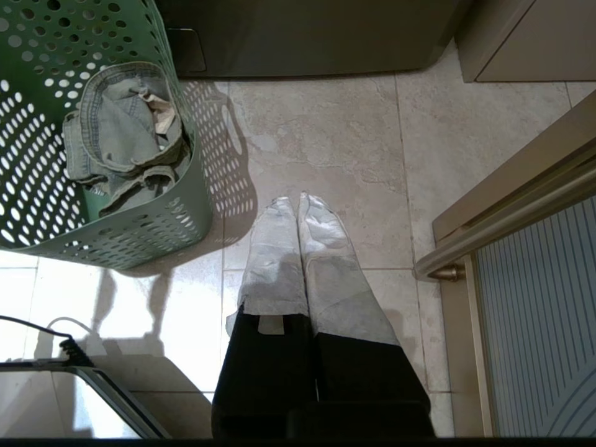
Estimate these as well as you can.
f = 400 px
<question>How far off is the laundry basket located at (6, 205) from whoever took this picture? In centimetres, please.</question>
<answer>46.9 centimetres</answer>
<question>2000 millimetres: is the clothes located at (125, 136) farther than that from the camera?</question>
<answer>no</answer>
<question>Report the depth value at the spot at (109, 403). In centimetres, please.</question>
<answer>40.0 centimetres</answer>
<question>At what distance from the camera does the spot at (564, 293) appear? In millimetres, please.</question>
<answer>439 millimetres</answer>
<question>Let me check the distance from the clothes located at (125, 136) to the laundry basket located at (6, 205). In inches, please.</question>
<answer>9.7 inches</answer>
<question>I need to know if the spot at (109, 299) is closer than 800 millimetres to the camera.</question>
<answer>yes</answer>
